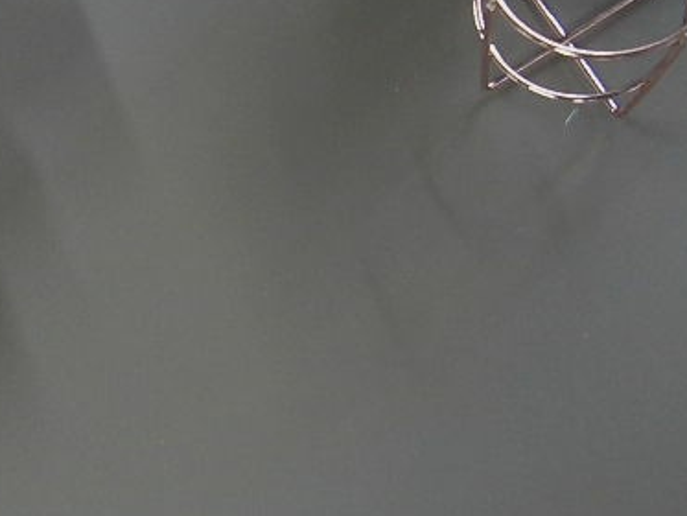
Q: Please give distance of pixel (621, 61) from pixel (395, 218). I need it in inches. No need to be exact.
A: 5 in
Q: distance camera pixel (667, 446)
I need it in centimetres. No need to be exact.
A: 39 cm
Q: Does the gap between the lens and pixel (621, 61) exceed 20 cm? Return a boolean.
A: True
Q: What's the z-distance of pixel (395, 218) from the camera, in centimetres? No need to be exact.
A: 41 cm
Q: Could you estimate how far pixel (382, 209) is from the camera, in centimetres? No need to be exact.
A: 41 cm
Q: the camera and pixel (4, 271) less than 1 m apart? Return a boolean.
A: True
